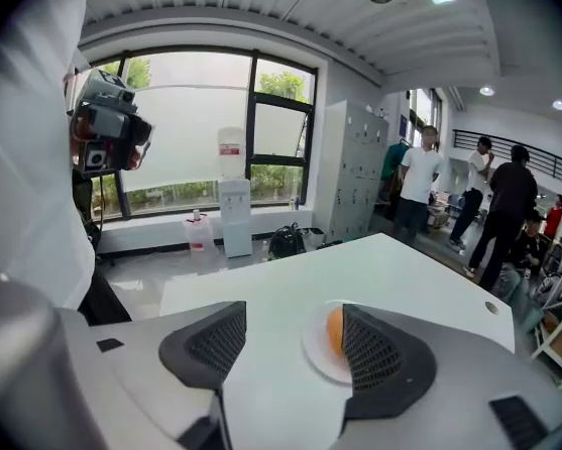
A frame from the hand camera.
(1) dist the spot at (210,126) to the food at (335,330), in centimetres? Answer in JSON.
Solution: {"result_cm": 235.3}
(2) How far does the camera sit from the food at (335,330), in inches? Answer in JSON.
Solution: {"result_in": 8.1}
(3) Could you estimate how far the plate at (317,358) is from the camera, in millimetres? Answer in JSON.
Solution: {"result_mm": 198}
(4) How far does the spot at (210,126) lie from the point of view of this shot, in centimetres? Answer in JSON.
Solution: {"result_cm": 174.4}
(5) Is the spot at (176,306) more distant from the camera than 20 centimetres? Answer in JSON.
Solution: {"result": true}
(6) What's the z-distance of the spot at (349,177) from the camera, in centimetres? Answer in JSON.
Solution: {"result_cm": 188.6}
